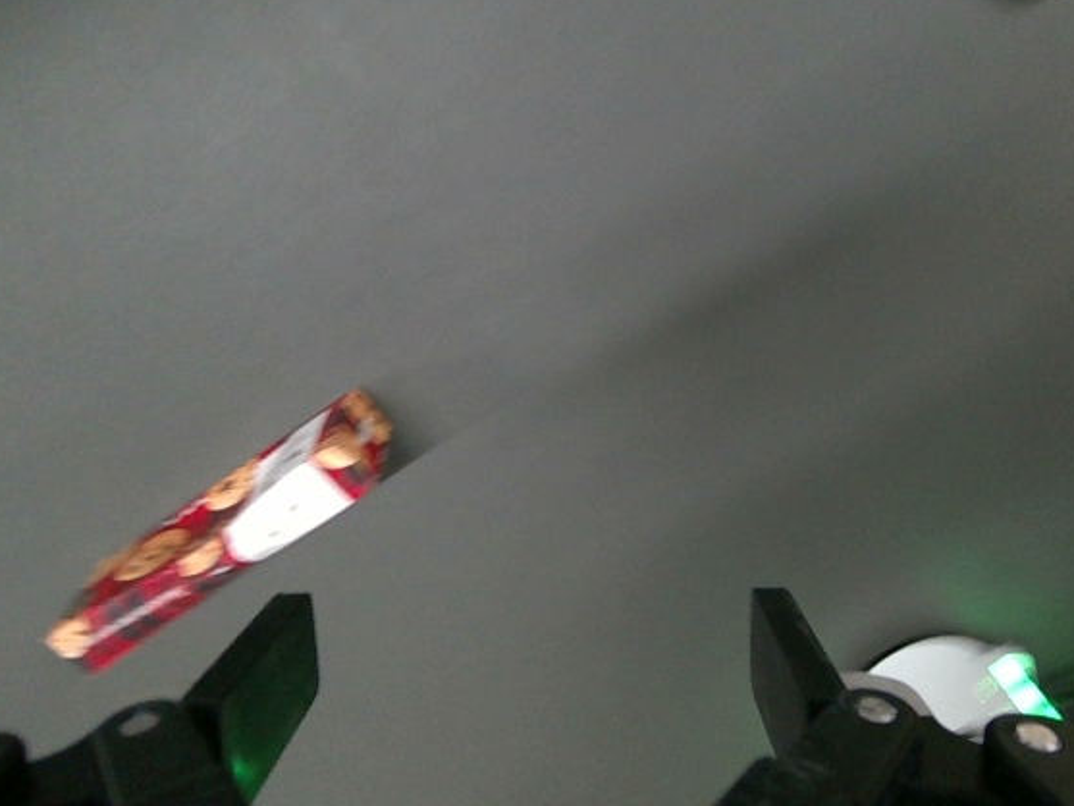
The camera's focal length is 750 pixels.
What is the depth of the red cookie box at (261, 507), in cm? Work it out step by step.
True size ≈ 25.7 cm
Edge pixels: (56, 650), (386, 422)
Size in the image = √((386 - 56)² + (650 - 422)²) = 401 px
Depth = focal length × true size / size in the image = 750 × 25.7 / 401 = 48.1 cm
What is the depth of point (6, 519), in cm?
53.5
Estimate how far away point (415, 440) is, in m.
0.55
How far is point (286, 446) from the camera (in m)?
0.51
